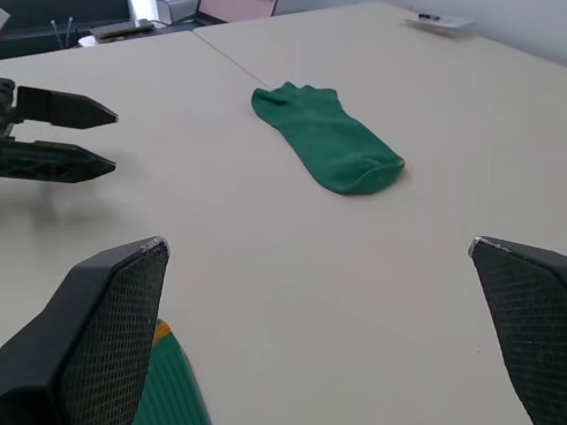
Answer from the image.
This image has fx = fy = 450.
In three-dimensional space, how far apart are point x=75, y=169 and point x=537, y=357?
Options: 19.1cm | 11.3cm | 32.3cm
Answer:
32.3cm
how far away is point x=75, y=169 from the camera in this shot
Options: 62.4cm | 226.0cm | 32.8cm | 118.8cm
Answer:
32.8cm
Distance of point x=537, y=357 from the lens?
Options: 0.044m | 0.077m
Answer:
0.077m
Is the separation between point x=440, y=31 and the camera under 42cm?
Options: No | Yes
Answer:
No
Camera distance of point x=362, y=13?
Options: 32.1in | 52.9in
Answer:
32.1in
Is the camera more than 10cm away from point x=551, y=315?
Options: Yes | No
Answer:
No
